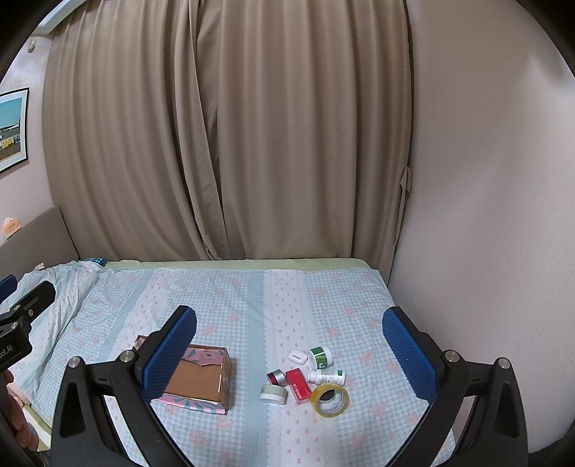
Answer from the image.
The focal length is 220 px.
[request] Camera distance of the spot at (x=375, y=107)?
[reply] about 722 millimetres
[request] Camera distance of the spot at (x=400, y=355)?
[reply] about 87 millimetres
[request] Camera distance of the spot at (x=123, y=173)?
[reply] about 816 millimetres
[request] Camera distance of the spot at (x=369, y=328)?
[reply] about 702 millimetres
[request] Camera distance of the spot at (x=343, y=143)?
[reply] about 821 millimetres
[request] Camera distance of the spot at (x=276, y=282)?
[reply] about 918 millimetres
